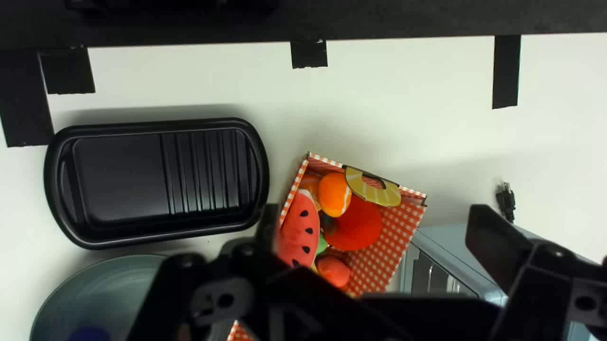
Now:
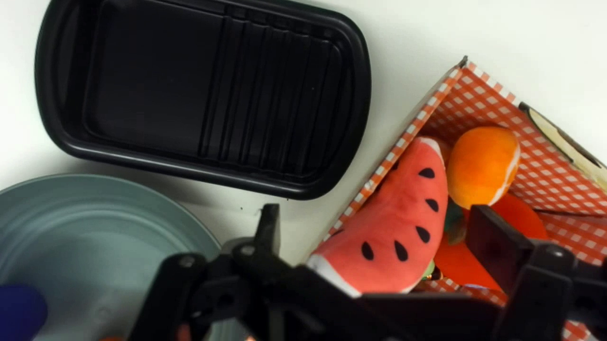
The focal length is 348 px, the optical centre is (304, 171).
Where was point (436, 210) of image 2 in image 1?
[311, 233]
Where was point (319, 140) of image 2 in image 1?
[244, 188]
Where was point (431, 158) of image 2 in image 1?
[305, 203]
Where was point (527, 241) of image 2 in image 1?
on the gripper
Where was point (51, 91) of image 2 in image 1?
[65, 217]
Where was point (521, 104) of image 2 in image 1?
[343, 165]
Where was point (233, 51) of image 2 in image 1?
[172, 151]
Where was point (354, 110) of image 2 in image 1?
[260, 171]
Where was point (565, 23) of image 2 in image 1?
[375, 76]
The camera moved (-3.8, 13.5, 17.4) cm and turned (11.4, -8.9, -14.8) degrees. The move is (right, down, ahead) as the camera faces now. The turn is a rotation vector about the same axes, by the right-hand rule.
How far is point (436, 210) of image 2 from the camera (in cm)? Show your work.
Same point in image 1: (311, 233)
Lens distortion: small
With the camera's turn undone = (311, 233) rotated by (-11.4, 8.9, 14.8) degrees = (341, 316)
Shift in y = 316 - 210 = 106 px
Pixels from centre = 316 - 171 = 145 px
Depth = (focal length * move down - pixels from centre * move ahead) / shift = (348 * 13.5 - 145 * 17.4) / 106 = (4698 - 2523) / 106 = 2175 / 106 = 20.5 cm
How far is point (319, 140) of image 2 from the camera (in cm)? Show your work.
Same point in image 1: (244, 188)
Lens distortion: small
With the camera's turn undone = (244, 188) rotated by (-11.4, 8.9, 14.8) degrees = (286, 248)
Shift in y = 248 - 140 = 108 px
Pixels from centre = 248 - 171 = 77 px
Depth = (focal length * move down - pixels from centre * move ahead) / shift = (348 * 13.5 - 77 * 17.4) / 108 = (4698 - 1339.8) / 108 = 3358.2 / 108 = 31.1 cm
